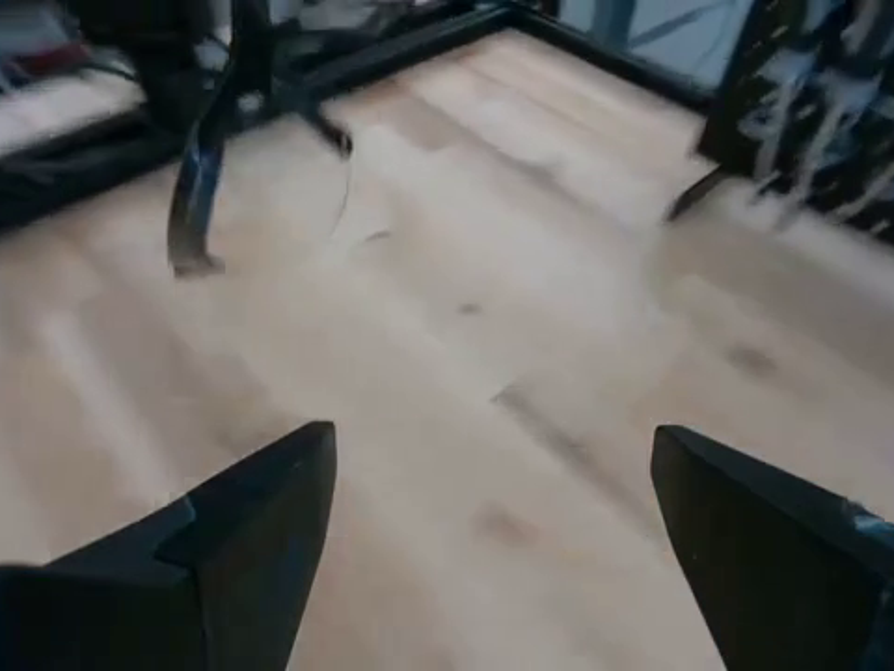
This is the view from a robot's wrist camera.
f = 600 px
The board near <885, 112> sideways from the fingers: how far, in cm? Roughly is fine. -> Estimate: 24 centimetres to the right.
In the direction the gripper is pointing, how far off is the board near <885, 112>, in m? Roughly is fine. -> 0.26 metres from the fingertips.
